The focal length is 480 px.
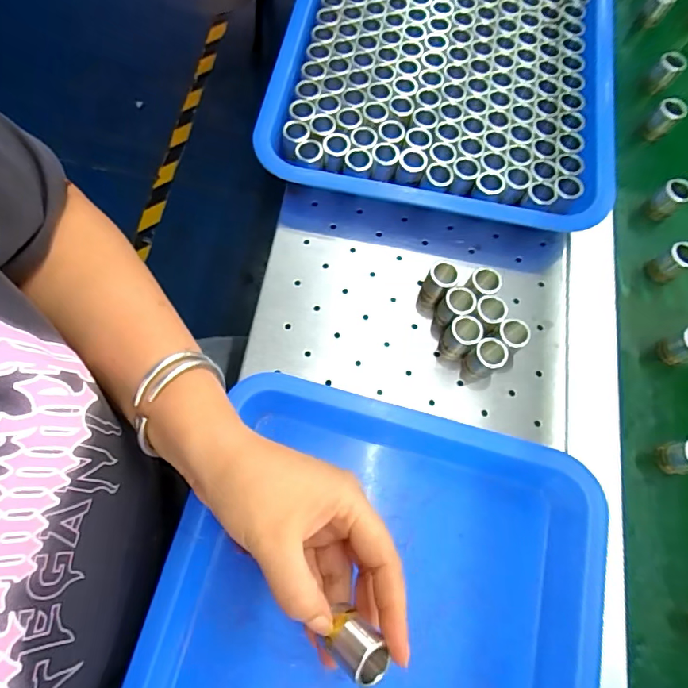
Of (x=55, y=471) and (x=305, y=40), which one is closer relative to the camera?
(x=55, y=471)

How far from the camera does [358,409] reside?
33.1 centimetres

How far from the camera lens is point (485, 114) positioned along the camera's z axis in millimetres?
431

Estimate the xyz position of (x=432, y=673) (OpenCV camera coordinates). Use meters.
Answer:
(0.053, 0.202, 0.297)

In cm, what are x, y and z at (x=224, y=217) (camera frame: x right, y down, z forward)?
(-30.9, -32.2, 120.9)

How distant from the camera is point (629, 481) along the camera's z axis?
373mm

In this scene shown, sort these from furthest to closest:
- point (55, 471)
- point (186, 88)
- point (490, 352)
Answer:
point (186, 88), point (490, 352), point (55, 471)

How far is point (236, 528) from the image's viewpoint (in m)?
0.224

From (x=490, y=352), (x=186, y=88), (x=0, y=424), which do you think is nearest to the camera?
(x=0, y=424)

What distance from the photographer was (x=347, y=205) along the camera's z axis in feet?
1.391

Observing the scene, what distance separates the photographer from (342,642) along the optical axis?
0.225 m

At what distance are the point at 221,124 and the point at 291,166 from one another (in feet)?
3.306

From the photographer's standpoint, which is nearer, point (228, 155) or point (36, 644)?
point (36, 644)

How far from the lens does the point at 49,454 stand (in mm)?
210

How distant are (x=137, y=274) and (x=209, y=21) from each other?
1401mm

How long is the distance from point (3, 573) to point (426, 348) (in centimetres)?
30.3

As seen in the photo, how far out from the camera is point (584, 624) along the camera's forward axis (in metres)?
0.291

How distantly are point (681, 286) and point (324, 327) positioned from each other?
307 millimetres

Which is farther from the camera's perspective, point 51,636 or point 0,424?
point 51,636

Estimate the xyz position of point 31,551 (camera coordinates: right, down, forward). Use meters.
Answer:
(-0.142, 0.094, 0.205)

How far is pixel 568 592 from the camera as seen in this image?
301 mm

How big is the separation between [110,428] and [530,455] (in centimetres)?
26.5

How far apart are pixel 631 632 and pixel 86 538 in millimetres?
349
